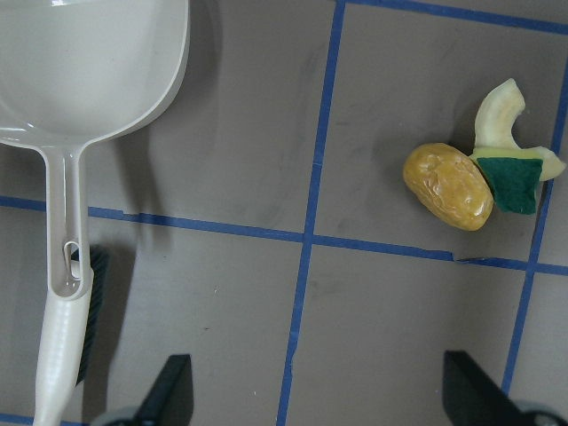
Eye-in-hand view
Input: In which direction, left or right, would the crescent located at (496, 112) travel across the frame if it were taken away from the middle?
Output: Right.
Input: After turning this image 90 degrees to the left, is the crescent located at (496, 112) in the top or bottom half?
Output: Top.
Input: Moving sideways, through which edge could the sponge located at (513, 179) leave the frame only after the longer trip: right or left?
Output: Left.
Input: Ranking the objects by how close they appear to the image's bottom edge, closest first, does the crescent located at (496, 112) rank above the sponge located at (513, 179)?
Output: No.
